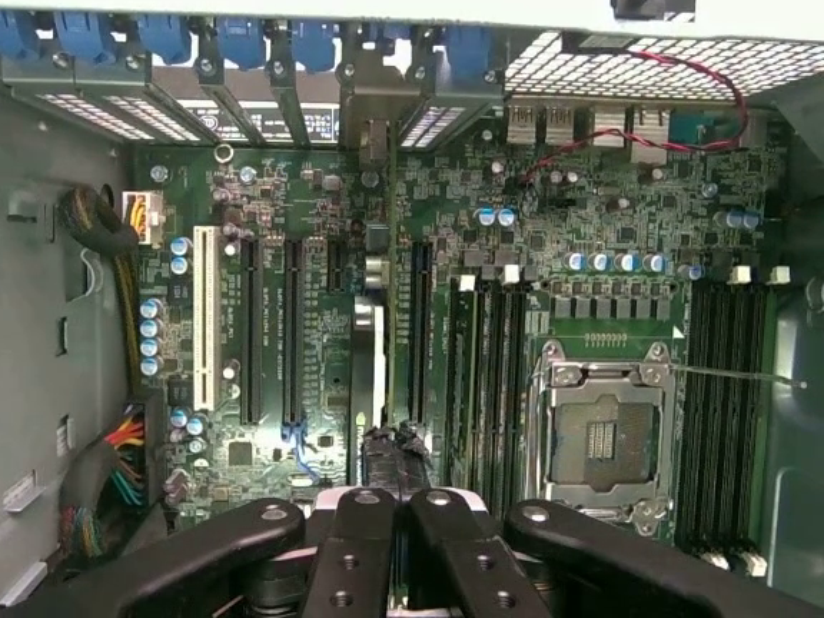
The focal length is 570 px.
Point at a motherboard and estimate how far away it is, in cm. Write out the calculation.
Pixel: (457, 296)
Opposite edges: (141, 327), (762, 337)
Size in pixels = √((762 − 141)² + (337 − 327)²) = 621 px
True size ≈ 30.7 cm
Depth = focal length × true size ÷ size in pixels = 570 × 30.7 ÷ 621 = 28.2 cm
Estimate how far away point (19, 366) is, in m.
0.18
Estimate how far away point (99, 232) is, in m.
0.21
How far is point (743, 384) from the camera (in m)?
0.28
